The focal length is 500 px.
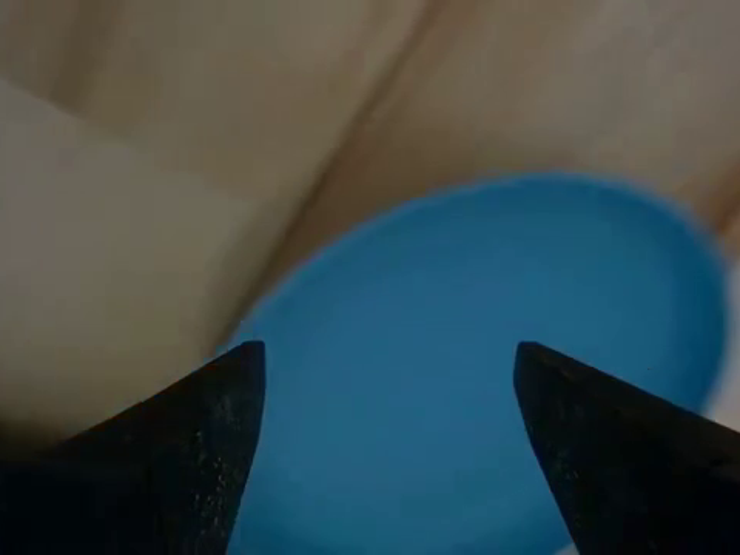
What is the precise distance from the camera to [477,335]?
187 mm

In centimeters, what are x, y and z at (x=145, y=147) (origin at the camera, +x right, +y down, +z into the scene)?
(-6.0, -3.5, 13.2)

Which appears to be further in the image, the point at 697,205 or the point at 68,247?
the point at 697,205

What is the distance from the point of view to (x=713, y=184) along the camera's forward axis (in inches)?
7.51

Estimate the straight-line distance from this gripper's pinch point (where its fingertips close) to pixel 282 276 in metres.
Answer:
0.07

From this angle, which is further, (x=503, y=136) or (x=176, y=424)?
(x=503, y=136)

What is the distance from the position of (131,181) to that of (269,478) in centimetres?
12.2

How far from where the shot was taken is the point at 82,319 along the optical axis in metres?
0.15

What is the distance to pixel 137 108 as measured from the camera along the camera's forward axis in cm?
12.7

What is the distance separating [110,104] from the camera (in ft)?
0.41

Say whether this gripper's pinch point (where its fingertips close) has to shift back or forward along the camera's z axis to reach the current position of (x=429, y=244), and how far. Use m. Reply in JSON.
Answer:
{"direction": "forward", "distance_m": 0.051}

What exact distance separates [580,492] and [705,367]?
150 mm

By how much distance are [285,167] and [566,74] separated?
0.09 metres

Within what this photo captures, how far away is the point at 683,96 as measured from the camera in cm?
16.9

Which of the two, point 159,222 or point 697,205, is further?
point 697,205

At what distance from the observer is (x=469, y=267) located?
0.17 meters

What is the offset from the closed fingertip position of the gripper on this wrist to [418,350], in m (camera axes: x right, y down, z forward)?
(0.011, 0.007, 0.074)

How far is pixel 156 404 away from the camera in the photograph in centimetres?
7.4

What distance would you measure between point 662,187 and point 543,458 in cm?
13.4

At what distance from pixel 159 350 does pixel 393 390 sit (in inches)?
3.37

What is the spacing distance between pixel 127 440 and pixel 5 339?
0.381 ft

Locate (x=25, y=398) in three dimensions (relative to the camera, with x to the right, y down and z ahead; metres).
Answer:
(-0.113, 0.040, 0.159)

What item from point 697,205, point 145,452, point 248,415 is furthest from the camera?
point 697,205

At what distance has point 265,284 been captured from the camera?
0.532ft

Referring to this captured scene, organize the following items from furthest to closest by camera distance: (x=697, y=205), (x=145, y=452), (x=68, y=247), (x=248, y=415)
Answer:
(x=697, y=205) > (x=68, y=247) > (x=248, y=415) > (x=145, y=452)

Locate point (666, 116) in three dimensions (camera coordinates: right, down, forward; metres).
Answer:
(0.100, -0.054, 0.171)

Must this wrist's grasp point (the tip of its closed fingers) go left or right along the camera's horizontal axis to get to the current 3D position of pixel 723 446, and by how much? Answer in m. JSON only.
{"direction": "right", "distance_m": 0.038}
